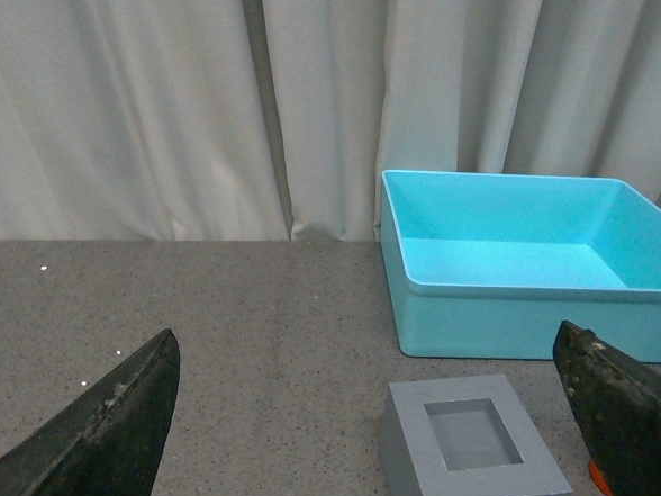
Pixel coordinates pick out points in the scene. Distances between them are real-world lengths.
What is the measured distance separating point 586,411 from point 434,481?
0.204m

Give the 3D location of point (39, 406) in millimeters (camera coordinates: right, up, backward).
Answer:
(-257, -140, -384)

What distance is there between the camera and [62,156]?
21.13 inches

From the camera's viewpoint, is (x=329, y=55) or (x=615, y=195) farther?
(x=615, y=195)

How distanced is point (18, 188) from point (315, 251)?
1.290ft

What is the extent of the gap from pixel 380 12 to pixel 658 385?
50.6cm

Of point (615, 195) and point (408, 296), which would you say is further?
point (615, 195)

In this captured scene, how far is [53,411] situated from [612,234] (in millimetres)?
678

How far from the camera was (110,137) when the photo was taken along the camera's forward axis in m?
0.540

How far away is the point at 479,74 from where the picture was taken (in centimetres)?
54.2

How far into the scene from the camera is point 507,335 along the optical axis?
430mm

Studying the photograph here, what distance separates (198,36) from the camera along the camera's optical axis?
0.482 m

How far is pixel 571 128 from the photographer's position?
58.1cm

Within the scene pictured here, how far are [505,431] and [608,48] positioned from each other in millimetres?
482

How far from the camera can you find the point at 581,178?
60.1 cm

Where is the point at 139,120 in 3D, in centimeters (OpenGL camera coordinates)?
(-22.8, 15.2, -53.2)

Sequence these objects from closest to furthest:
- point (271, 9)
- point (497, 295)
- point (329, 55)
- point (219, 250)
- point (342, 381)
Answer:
point (497, 295), point (342, 381), point (271, 9), point (329, 55), point (219, 250)

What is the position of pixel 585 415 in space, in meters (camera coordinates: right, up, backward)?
(0.051, -0.034, -0.090)

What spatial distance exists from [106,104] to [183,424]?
377 mm

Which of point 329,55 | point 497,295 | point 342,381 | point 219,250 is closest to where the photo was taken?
point 497,295

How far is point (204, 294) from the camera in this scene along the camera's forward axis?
0.523 m

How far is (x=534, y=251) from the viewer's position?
0.630 meters
